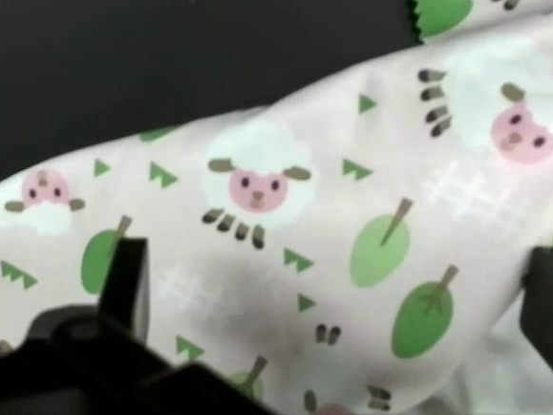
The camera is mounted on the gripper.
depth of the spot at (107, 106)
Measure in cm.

About 18.7cm

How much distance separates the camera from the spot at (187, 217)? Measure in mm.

About 182mm

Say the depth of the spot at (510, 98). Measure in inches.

About 6.8in

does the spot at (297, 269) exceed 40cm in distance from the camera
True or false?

False

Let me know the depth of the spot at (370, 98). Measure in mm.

About 176mm

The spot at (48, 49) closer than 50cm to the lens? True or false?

True

